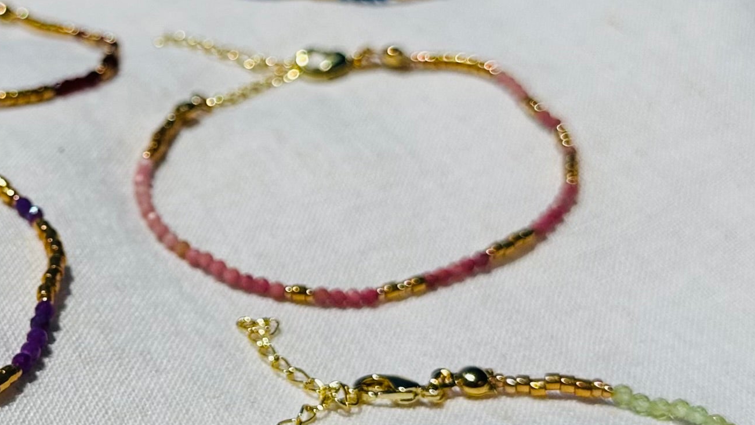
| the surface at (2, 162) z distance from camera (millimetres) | 271 |
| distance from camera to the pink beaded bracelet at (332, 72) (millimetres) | 293 |
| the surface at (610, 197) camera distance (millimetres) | 272 |
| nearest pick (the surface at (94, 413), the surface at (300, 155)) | surface at (94, 413) |
